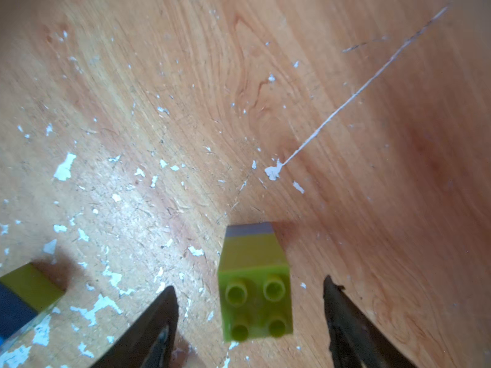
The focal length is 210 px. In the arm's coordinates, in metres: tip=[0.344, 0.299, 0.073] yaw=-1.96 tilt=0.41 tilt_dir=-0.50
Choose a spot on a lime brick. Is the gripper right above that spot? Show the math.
Lime brick: at (254, 254)
Where the gripper would land: (251, 296)
Gap right in the image ≈ 0.001 m
Gap up in the image ≈ 0.016 m
Image right, in the arm's axes = (cos(yaw), sin(yaw)) = (cos(-1.96), sin(-1.96)) = (-0.379, -0.925)
Image up, in the arm's axes = (-sin(yaw), cos(yaw)) = (0.925, -0.379)
Move = gap right × image right + gap up × image up = 0.001 × (-0.379, -0.925) + 0.016 × (0.925, -0.379) = (0.014, -0.007) m
Target = tip + move = (0.344, 0.299) + (0.014, -0.007) = (0.358, 0.292) m
Length of the move = √(0.014² + (-0.007)²) = 0.016 m
Lined up (within 0.02 m)? 0.016 < 0.02, so yes
